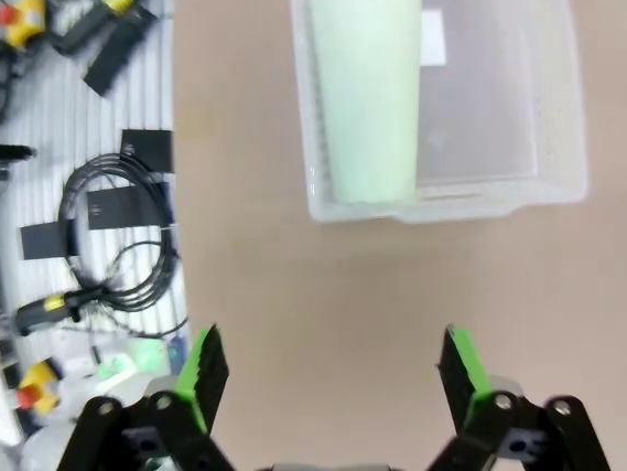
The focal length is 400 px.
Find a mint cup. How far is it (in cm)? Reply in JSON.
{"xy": [366, 18], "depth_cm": 24.3}
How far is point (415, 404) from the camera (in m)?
0.360
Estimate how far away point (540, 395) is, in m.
0.344
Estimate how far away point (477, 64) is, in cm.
33.2
